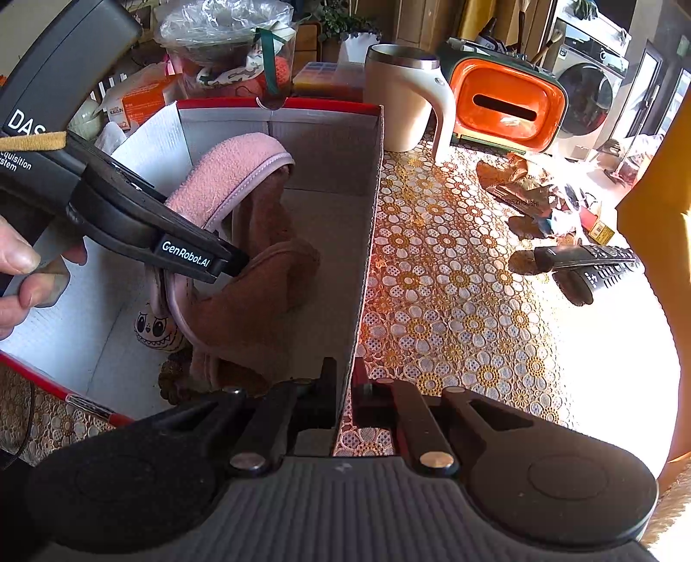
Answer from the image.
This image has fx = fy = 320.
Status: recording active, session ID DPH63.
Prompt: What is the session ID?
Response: DPH63

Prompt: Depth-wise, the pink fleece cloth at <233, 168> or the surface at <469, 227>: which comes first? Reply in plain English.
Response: The pink fleece cloth at <233, 168> sits closer.

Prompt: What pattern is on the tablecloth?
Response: Lace-like flowers

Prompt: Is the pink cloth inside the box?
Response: Yes, the pink cloth is in the box.

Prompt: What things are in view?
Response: Open box, pink cloth, mug, remote control, wrappers, washing machine, grippers, hand

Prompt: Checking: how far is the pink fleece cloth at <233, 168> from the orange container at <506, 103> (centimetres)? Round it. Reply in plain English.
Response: Roughly 38cm in a straight line.

